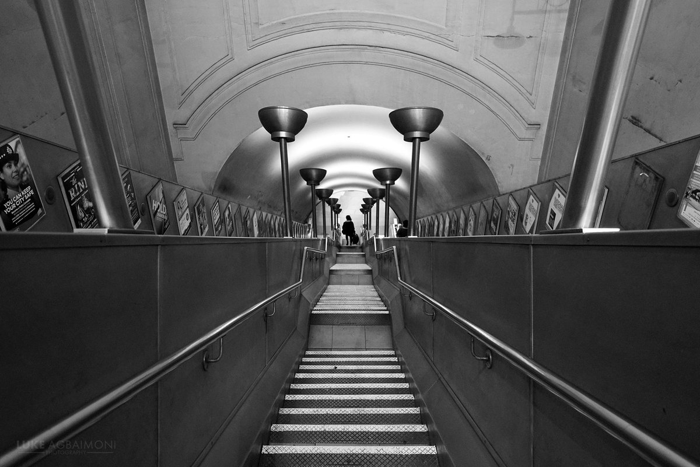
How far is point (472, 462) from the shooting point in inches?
84.0

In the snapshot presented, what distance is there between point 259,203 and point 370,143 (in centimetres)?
403

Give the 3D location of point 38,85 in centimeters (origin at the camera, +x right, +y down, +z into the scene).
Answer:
(-420, -199, 615)

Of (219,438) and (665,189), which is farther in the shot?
(665,189)

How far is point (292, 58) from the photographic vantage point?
9.94 meters

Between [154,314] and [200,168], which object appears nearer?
[154,314]

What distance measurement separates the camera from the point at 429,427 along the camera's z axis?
303cm

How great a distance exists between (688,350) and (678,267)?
0.55 feet

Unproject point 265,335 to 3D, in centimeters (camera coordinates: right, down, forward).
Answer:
(-64, 77, 344)

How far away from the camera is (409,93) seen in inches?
396

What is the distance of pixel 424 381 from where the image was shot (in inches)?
139

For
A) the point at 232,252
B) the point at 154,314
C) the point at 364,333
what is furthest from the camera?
the point at 364,333

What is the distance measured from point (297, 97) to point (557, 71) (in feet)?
18.1

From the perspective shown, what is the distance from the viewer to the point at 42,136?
243 inches

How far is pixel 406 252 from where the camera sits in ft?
17.6

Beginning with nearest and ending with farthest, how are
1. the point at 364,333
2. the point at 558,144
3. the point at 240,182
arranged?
1. the point at 364,333
2. the point at 558,144
3. the point at 240,182

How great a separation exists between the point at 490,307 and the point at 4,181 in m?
2.76

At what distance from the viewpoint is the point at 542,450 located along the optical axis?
5.12 feet

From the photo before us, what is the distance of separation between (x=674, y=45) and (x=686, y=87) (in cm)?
64

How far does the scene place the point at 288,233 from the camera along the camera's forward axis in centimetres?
627

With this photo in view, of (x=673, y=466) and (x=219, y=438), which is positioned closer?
(x=673, y=466)

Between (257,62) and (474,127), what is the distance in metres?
4.92

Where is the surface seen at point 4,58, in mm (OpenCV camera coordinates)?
(-4326, -2198, 5711)
